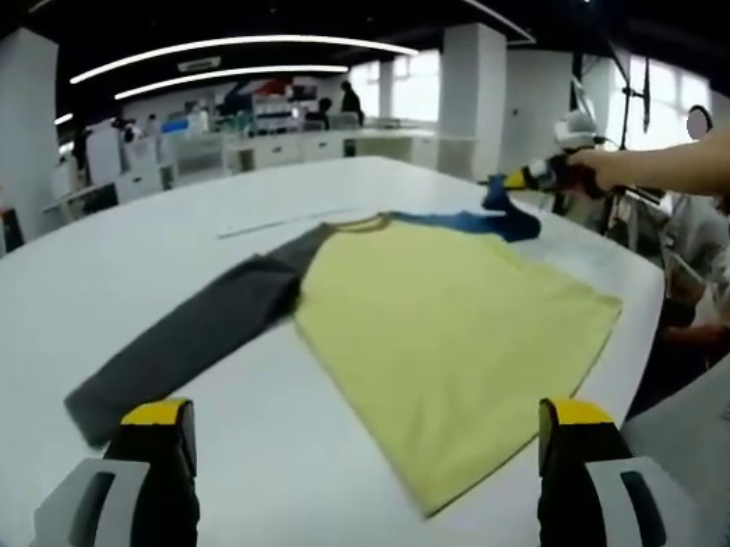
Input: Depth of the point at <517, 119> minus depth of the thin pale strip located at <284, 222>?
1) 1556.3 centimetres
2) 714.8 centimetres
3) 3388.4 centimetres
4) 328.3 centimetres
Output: 4
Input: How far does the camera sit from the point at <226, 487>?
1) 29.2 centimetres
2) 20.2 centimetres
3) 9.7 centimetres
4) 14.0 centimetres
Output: 4
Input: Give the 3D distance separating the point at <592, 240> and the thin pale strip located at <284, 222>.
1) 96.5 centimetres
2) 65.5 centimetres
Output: 2
